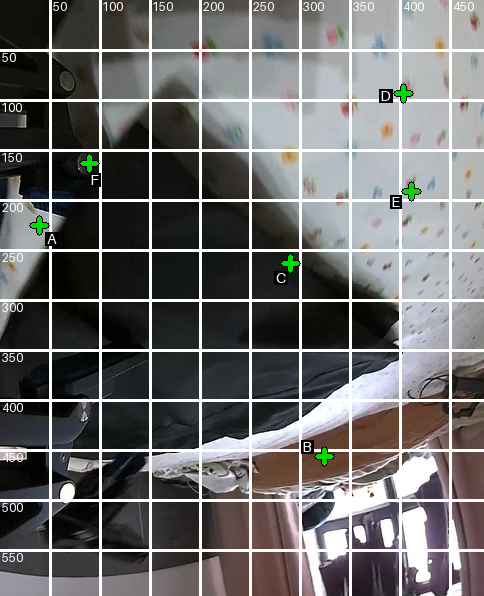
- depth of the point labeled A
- about 10.0 cm
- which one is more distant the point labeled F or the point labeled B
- the point labeled B
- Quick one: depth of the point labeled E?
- about 12.6 cm
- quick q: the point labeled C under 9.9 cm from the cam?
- nope
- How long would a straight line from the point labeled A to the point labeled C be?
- about 11.4 cm
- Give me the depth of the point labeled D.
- about 8.1 cm
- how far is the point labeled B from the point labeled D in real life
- about 98.9 cm
